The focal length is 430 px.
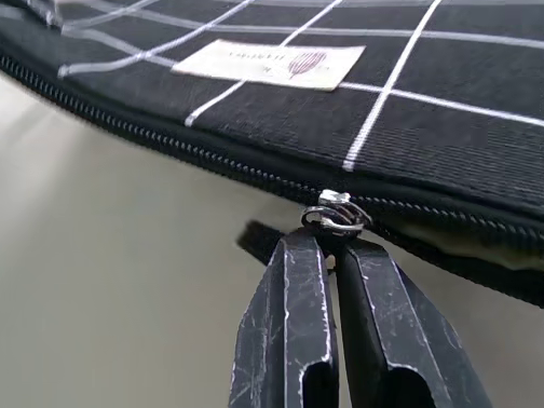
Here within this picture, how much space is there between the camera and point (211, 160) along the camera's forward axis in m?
0.108

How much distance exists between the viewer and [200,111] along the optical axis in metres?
0.115

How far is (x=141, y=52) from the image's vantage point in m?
0.157

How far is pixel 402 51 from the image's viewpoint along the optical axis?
133 millimetres

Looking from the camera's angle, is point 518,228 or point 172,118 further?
point 172,118

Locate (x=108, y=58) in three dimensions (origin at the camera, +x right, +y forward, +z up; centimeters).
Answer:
(-5.4, 14.3, 4.8)

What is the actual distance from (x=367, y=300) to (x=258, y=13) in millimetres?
148

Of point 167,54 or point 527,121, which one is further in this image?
point 167,54

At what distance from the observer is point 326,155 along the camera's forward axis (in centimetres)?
9.7

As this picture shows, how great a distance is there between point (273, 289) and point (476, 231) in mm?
41

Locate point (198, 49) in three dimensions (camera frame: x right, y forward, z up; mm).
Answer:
(-27, 156, 57)

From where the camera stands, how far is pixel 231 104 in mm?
118

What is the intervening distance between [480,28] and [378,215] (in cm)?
8.9

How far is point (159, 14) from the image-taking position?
18.2cm

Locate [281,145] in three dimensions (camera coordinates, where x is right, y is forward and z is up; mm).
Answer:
(2, 101, 14)

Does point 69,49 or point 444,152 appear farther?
point 69,49

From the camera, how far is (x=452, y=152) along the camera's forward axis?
0.092 metres

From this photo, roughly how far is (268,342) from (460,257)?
4.9cm

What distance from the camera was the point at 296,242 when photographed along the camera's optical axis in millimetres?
85

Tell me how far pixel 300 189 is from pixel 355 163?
0.014 meters
